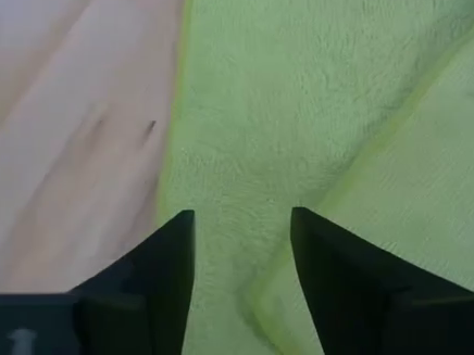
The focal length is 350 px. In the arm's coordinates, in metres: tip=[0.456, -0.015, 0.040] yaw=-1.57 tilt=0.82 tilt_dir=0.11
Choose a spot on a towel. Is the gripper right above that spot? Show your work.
Towel: at (443, 192)
Spot straight below the gripper: (244, 252)
Gap right in the picture ≈ 0.082 m
Gap up in the picture ≈ 0.021 m
Picture right, in the arm's axes = (cos(yaw), sin(yaw)) = (cos(-1.57), sin(-1.57)) = (0.001, -1.000)
Picture up, in the arm's axes = (-sin(yaw), cos(yaw)) = (1.000, 0.001)
Move = gap right · picture right + gap up · picture up = 0.082 · (0.001, -1.000) + 0.021 · (1.000, 0.001) = (0.021, -0.082) m
Goal = tip + move = (0.456, -0.015) + (0.021, -0.082) = (0.477, -0.097) m
Distance to move = √(0.021² + (-0.082)²) = 0.085 m
Lined up (within 0.02 m)? 0.085 ≥ 0.02, so no
